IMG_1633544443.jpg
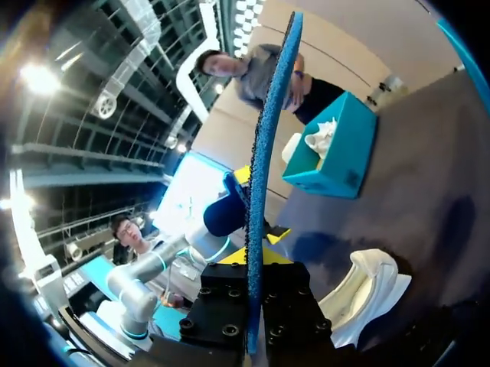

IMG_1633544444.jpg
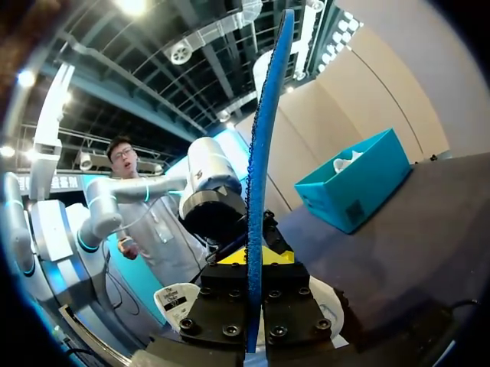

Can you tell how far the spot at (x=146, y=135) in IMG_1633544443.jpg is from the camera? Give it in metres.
4.57 metres
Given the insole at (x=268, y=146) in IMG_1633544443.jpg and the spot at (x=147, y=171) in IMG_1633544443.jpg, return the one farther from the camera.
the spot at (x=147, y=171) in IMG_1633544443.jpg
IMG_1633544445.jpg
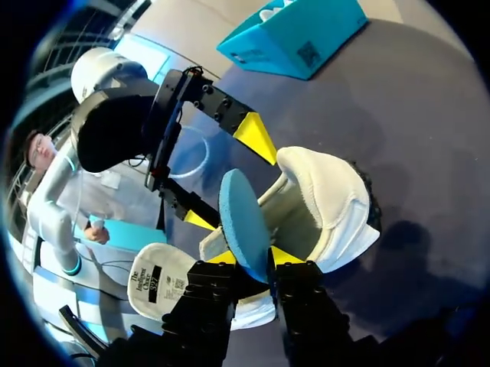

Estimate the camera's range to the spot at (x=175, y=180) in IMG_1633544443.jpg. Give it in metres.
1.78 metres
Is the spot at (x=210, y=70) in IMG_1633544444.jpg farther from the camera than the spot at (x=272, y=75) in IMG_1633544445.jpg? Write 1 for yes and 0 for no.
1
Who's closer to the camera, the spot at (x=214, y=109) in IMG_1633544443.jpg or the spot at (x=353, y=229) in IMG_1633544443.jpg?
the spot at (x=353, y=229) in IMG_1633544443.jpg
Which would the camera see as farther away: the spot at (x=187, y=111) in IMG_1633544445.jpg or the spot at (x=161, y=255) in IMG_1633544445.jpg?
the spot at (x=187, y=111) in IMG_1633544445.jpg
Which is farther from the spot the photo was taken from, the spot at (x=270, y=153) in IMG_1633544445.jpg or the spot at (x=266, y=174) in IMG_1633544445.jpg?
the spot at (x=266, y=174) in IMG_1633544445.jpg
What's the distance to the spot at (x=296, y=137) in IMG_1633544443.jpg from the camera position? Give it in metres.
1.76 metres
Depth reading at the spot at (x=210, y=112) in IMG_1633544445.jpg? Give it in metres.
0.10 metres
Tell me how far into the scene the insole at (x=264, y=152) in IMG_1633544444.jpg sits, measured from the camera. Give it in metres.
0.07 metres
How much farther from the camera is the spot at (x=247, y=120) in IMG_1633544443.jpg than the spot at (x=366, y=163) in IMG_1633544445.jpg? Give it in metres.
1.85 metres
